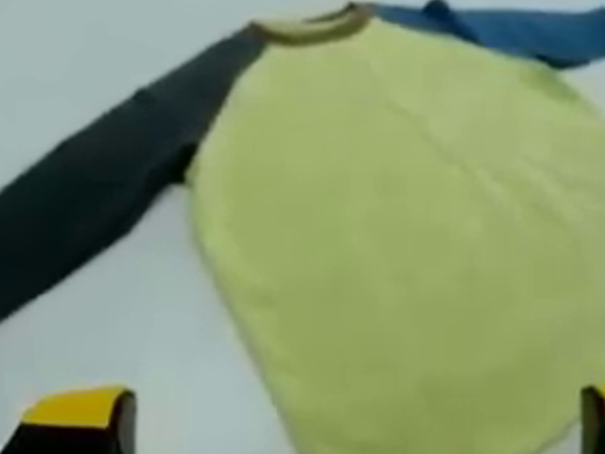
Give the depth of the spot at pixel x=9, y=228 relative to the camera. 29.2cm
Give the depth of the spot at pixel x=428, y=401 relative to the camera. 22.0cm
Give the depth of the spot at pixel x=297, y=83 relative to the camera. 38.5cm
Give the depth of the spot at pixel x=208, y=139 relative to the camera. 33.6cm
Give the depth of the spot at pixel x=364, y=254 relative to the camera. 27.7cm
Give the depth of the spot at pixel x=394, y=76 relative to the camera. 39.1cm
